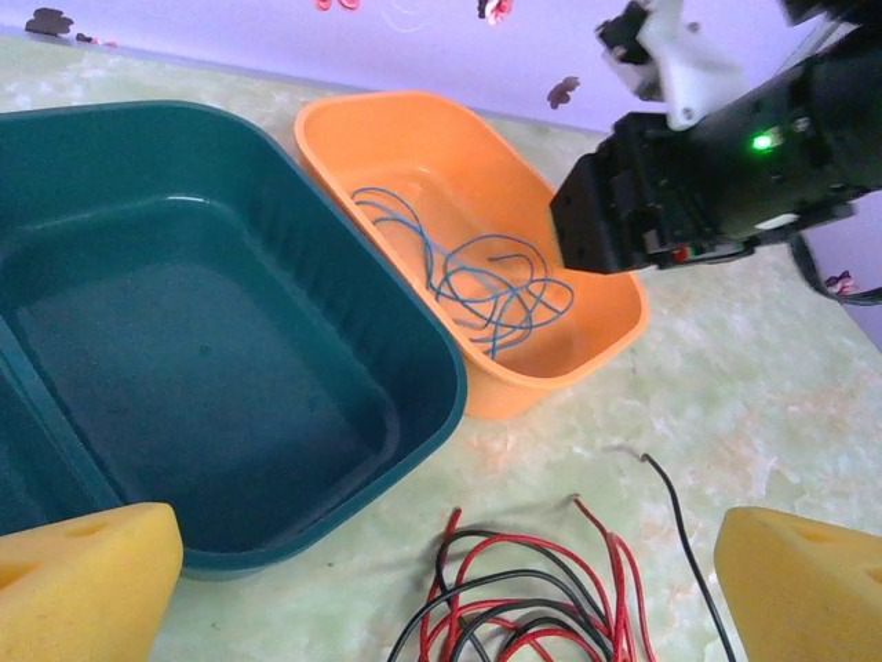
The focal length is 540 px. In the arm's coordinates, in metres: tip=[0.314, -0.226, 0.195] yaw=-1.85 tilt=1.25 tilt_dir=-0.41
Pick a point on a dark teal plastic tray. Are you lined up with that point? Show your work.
Dark teal plastic tray: pixel (215, 355)
Going straight down, the gripper lands: below the image
Gap right in the image ≈ -0.066 m
Gap up in the image ≈ 0.137 m
Image right, in the arm's axes = (cos(yaw), sin(yaw)) = (cos(-1.85), sin(-1.85)) = (-0.276, -0.961)
Image up, in the arm's axes = (-sin(yaw), cos(yaw)) = (0.961, -0.276)
Move = gap right × image right + gap up × image up = -0.066 × (-0.276, -0.961) + 0.137 × (0.961, -0.276) = (0.150, 0.026) m
Goal = tip + move = (0.314, -0.226) + (0.150, 0.026) = (0.464, -0.200) m
Distance to move = √(0.150² + 0.026²) = 0.152 m
Lined up (within 0.02 m)? 0.152 ≥ 0.02, so no
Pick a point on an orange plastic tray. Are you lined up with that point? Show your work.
Orange plastic tray: pixel (418, 145)
Going straight down, the gripper lands: below the image
Gap right in the image ≈ 0.026 m
Gap up in the image ≈ 0.355 m
Image right, in the arm's axes = (cos(yaw), sin(yaw)) = (cos(-1.85), sin(-1.85)) = (-0.276, -0.961)
Image up, in the arm's axes = (-sin(yaw), cos(yaw)) = (0.961, -0.276)
Move = gap right × image right + gap up × image up = 0.026 × (-0.276, -0.961) + 0.355 × (0.961, -0.276) = (0.334, -0.123) m
Goal = tip + move = (0.314, -0.226) + (0.334, -0.123) = (0.648, -0.349) m
Distance to move = √(0.334² + (-0.123)²) = 0.356 m
Lined up (within 0.02 m)? 0.356 ≥ 0.02, so no
